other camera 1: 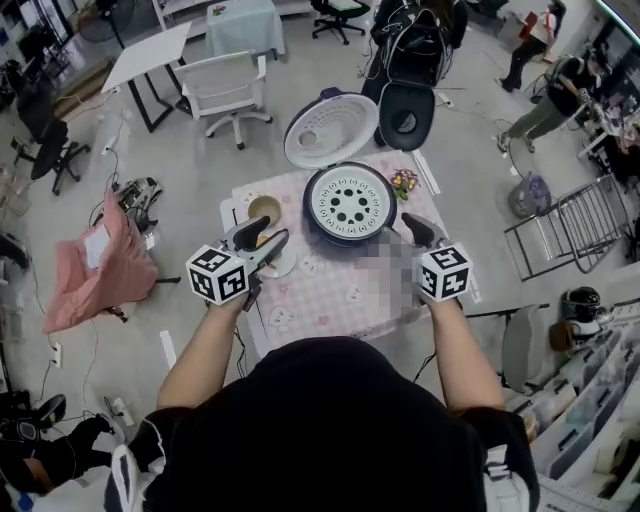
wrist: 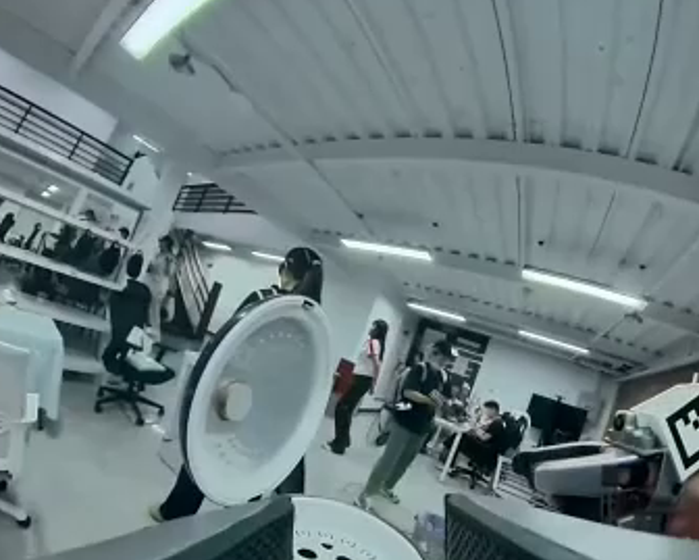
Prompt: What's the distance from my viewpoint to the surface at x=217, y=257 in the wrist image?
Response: 4.70m.

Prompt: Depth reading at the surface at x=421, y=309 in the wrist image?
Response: 4.63m.

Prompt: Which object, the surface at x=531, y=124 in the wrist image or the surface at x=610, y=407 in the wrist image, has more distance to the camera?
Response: The surface at x=610, y=407 in the wrist image.

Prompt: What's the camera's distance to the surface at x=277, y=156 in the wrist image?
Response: 3.20m.

